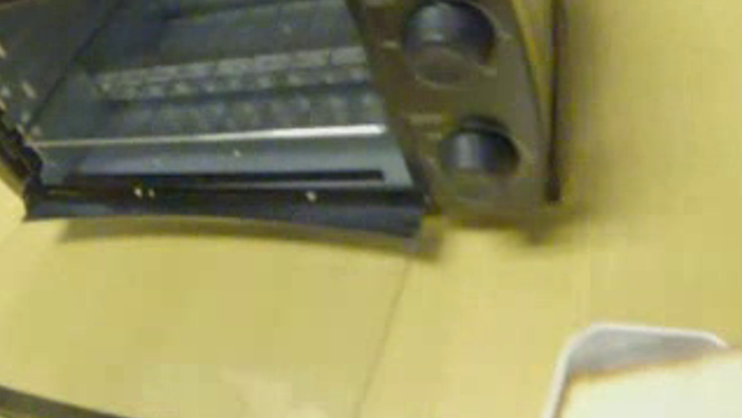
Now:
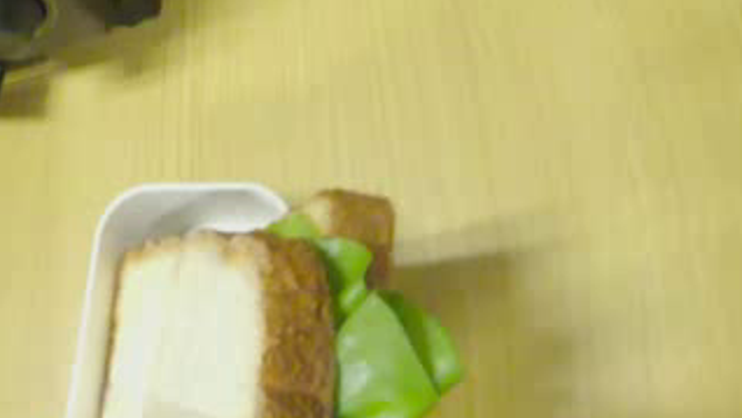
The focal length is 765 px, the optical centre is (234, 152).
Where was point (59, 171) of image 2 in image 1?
[454, 312]
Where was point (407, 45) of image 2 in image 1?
out of view
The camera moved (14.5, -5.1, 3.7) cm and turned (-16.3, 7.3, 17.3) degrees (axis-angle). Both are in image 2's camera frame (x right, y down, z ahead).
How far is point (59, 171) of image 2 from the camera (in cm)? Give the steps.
Match in image 1: (454, 312)
Lens distortion: too large to triangulate
Estimated depth: about 33.5 cm
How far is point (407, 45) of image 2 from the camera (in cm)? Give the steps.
Match in image 1: out of view, so can't triangulate
Estimated depth: about 28.5 cm
